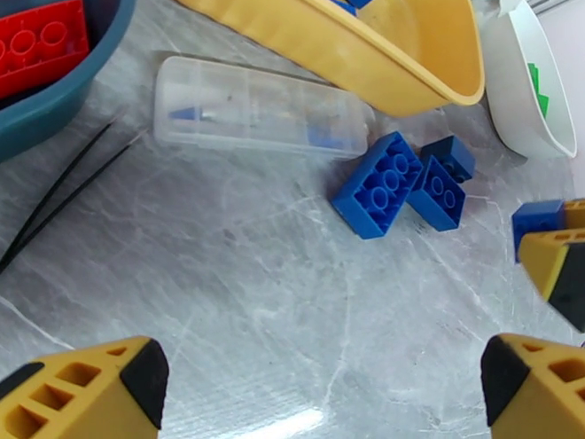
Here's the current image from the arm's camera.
Horizontally, is the gripper to the left or right of the white plastic tub at x=515, y=43 in the frame?
Answer: left
Considering only up and down in the image, which one takes the gripper away from the white plastic tub at x=515, y=43?
Answer: down
Does pushing the gripper 0.2 m ahead make its fingertips overshoot the white plastic tub at x=515, y=43? True or false?
Answer: false
